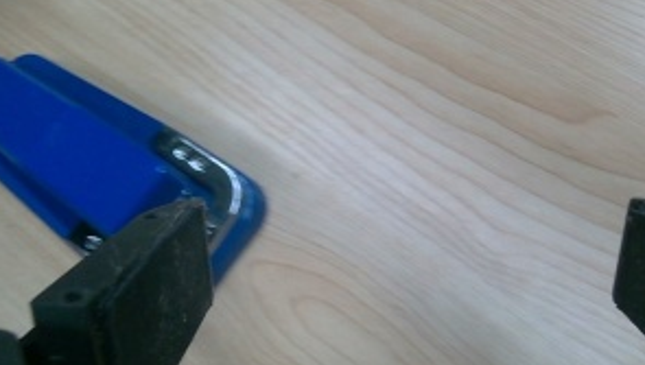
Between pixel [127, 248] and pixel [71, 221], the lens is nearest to pixel [127, 248].
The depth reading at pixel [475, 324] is 15.6 cm.
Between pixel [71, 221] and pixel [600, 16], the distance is 22.6 cm.
